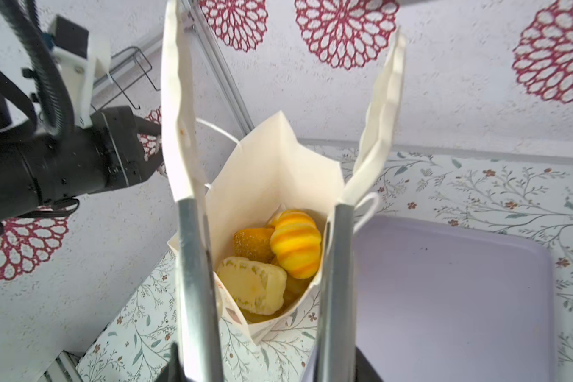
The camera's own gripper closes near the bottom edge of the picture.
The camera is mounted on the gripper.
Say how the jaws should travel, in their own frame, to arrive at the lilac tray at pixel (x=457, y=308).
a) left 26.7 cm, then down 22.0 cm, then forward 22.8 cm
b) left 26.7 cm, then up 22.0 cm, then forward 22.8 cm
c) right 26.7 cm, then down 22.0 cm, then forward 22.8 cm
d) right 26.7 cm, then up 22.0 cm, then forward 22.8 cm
c
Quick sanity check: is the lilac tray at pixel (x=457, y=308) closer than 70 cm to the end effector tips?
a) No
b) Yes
b
